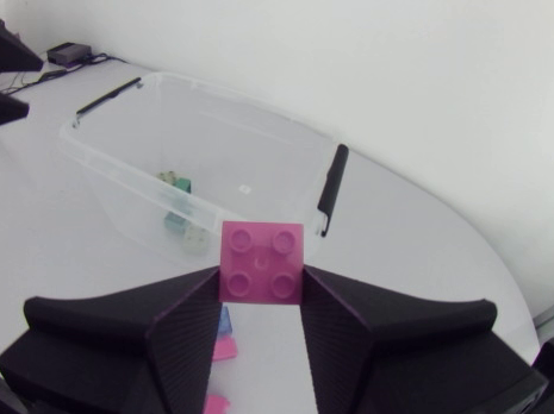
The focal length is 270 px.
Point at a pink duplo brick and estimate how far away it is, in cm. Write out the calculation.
Location: (265, 261)
Edges: (221, 260), (303, 264)
Size in pixels = sqrt((303 - 221)^2 + (264 - 260)^2) = 82 px
Actual size ≈ 3.1 cm
Distance = focal length * actual size / size in pixels = 270 * 3.1 / 82 = 10.2 cm
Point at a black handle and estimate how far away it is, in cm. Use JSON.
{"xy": [331, 188], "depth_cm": 22.3}
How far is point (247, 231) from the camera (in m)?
0.100
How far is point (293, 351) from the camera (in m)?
0.289
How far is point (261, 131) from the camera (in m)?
0.334
